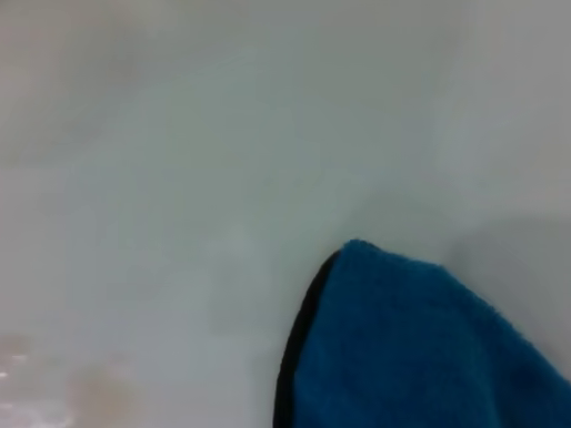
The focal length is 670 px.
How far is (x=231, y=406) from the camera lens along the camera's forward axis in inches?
8.15

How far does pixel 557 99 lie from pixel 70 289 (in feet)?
0.53

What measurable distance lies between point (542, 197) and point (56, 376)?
0.16m

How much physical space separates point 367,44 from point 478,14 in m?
0.04

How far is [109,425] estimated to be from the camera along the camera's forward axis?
0.20 m

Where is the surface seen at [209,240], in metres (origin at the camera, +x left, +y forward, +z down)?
(0.023, 0.205, 0.008)

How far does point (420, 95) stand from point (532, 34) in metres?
0.04

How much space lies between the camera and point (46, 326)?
0.659 feet

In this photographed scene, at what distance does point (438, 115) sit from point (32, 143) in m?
0.12

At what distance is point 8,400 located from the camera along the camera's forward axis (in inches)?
7.88

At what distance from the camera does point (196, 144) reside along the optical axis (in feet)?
0.67

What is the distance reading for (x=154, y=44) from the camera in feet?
0.67

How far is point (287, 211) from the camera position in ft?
0.68

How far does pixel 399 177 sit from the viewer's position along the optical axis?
0.21 meters

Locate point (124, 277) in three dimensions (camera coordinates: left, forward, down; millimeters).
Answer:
(48, 203, 19)

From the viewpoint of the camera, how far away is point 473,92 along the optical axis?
21.3 centimetres

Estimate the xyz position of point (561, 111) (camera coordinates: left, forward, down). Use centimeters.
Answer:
(-8.8, 21.6, -3.3)

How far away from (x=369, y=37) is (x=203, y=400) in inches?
4.86
